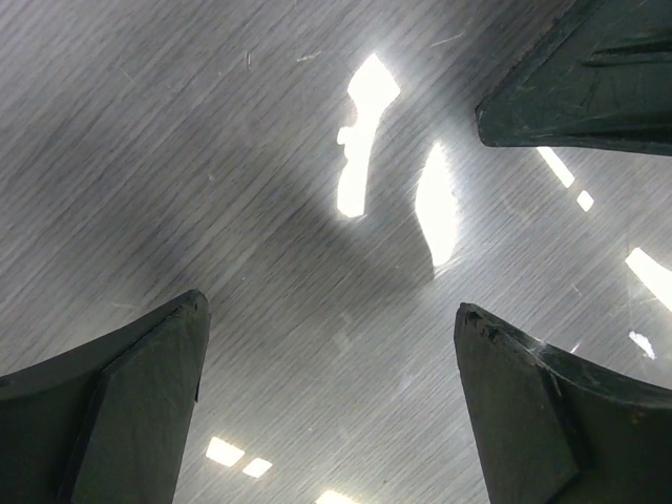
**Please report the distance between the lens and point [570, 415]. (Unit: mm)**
75 mm

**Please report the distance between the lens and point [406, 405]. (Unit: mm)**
190 mm

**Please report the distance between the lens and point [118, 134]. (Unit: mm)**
140 mm

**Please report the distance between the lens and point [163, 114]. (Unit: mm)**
141 mm

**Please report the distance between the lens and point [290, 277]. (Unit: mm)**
164 mm

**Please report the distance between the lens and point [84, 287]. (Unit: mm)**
151 mm

